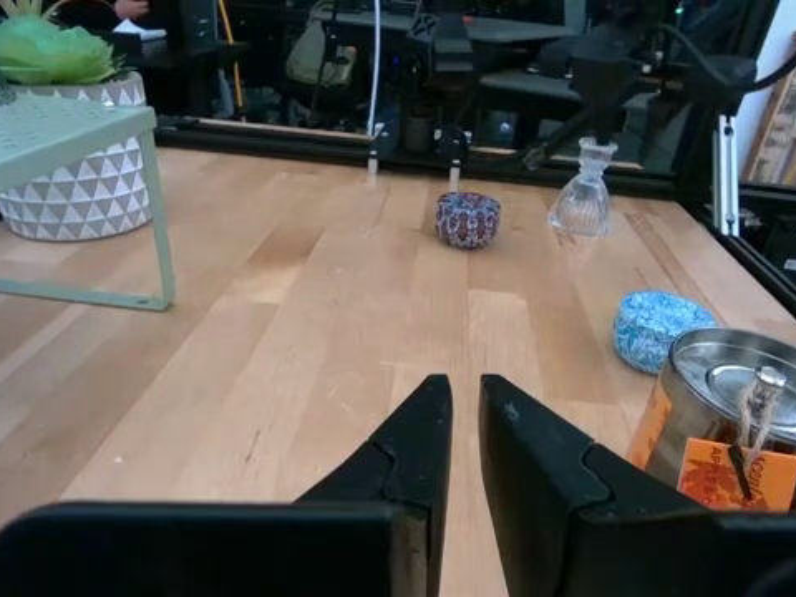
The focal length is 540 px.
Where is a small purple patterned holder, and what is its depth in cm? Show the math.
Pixel: (466, 209)
Opposite edges: (436, 220), (499, 220)
Size in the image = 499 − 436 = 63 px
True size ≈ 6.0 cm
Depth = focal length × true size ÷ size in the image = 540 × 6.0 ÷ 63 = 51.4 cm
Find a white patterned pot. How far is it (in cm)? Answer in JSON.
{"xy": [80, 204], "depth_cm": 45.4}
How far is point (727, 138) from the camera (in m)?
0.65
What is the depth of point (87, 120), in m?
0.29
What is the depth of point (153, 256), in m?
0.46
